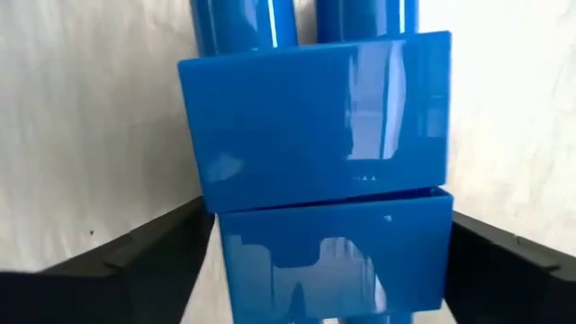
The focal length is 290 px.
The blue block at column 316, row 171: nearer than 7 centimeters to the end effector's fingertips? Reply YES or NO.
YES
